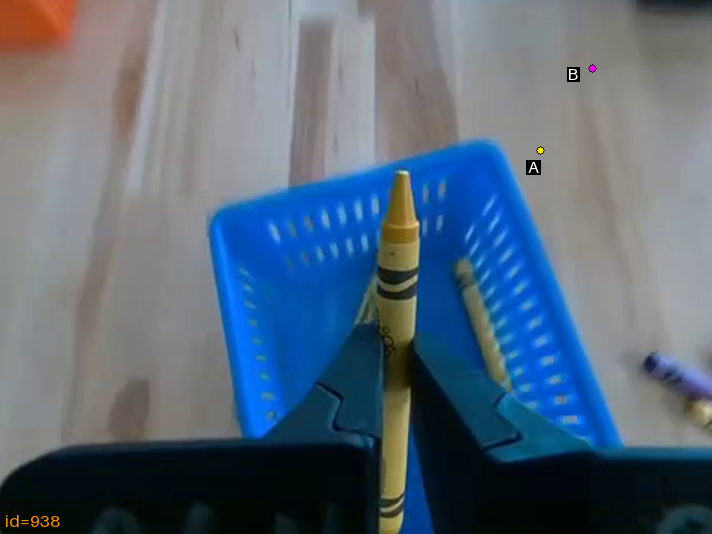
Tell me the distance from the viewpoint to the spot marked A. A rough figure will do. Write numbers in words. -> Two hundred forty-three millimetres
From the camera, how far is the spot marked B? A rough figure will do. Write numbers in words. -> Two hundred fifty-six millimetres
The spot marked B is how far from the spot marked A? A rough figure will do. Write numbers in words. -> Sixty millimetres
